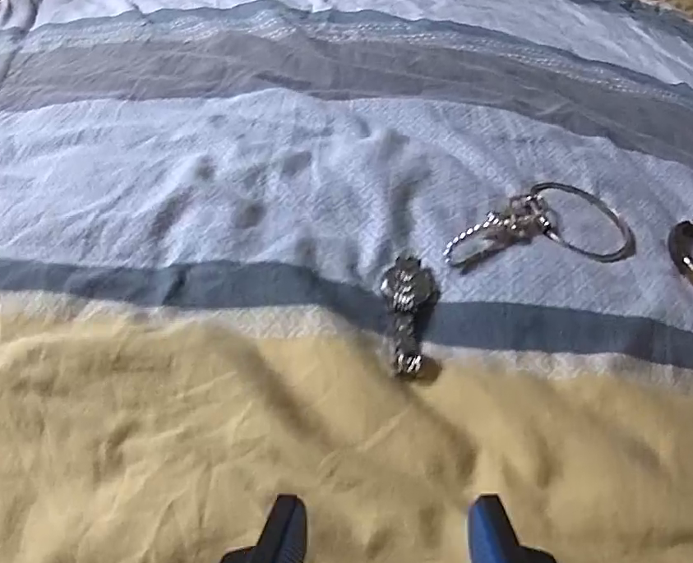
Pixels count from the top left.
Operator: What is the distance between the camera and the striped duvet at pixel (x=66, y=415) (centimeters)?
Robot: 17.8 centimeters from the camera.
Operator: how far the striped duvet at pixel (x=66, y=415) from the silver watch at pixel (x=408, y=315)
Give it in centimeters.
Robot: It's about 15.3 centimeters.
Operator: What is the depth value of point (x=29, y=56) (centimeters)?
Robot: The depth is 46.3 centimeters.
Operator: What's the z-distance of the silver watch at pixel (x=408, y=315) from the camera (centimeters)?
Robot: 22.2 centimeters, roughly.
